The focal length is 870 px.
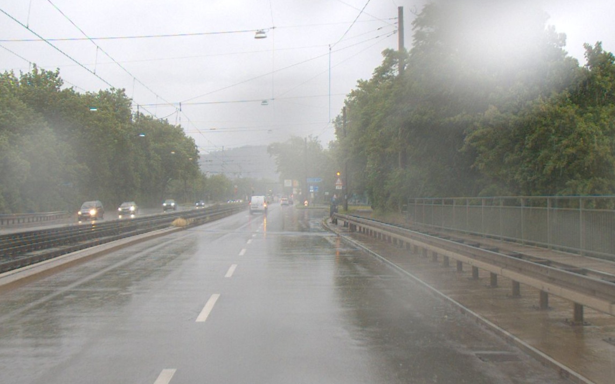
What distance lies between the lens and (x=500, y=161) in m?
38.1

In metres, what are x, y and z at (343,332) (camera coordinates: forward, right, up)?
(9.88, 0.41, -1.52)

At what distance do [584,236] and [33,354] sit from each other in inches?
564

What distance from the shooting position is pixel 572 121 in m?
36.1

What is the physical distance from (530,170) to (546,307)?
81.8 feet

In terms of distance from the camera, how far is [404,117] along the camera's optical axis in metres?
49.5

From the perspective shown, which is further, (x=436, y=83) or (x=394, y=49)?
(x=394, y=49)

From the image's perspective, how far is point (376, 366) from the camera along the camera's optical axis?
7.93 metres

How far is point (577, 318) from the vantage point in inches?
398

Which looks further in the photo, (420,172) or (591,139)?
(420,172)

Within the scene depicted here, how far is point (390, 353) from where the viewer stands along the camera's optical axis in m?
8.55

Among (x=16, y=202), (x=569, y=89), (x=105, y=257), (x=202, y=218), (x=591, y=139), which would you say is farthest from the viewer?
(x=16, y=202)

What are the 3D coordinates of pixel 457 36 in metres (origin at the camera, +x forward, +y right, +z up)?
(42.50, 7.34, 7.22)

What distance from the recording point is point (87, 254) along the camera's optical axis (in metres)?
20.4

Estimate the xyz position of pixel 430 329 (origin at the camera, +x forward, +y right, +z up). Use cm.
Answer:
(1008, 143, -152)

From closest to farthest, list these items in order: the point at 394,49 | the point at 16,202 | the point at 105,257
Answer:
1. the point at 105,257
2. the point at 394,49
3. the point at 16,202

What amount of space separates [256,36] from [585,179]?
53.9 ft

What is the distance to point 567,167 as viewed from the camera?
35053 mm

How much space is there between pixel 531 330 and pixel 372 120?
123 feet

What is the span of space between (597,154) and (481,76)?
7.70m

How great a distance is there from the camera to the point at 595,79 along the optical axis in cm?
3831

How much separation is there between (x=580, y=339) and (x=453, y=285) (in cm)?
537

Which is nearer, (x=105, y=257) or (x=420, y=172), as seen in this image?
(x=105, y=257)
